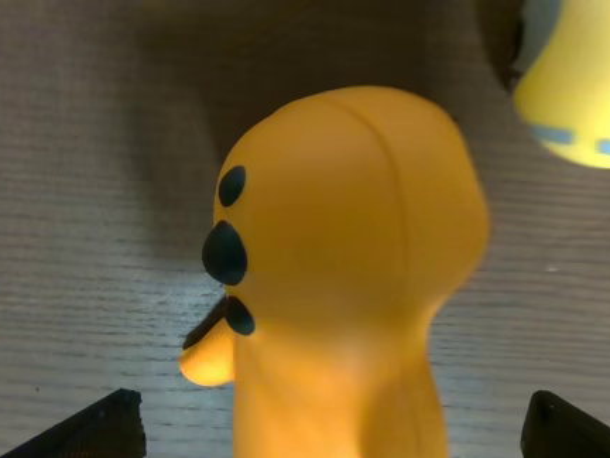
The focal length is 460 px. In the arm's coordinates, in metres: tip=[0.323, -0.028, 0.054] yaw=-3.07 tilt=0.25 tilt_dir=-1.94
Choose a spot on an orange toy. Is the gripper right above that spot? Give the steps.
Orange toy: at (346, 242)
Spot straight below the gripper: (320, 405)
Offset right in the picture ≈ 0.005 m
Offset up in the picture ≈ 0.037 m
Picture right, in the arm's axes = (cos(yaw), sin(yaw)) = (cos(-3.07), sin(-3.07)) = (-0.997, -0.072)
Picture up, in the arm's axes = (-sin(yaw), cos(yaw)) = (0.072, -0.997)
Move = offset right * picture right + offset up * picture up = 0.005 * (-0.997, -0.072) + 0.037 * (0.072, -0.997) = (-0.002, -0.037) m
New position = tip + move = (0.323, -0.028) + (-0.002, -0.037) = (0.321, -0.065) m
Length of the move = sqrt((-0.002)^2 + (-0.037)^2) = 0.037 m
Lined up (within 0.02 m)? 0.037 >= 0.02, so no
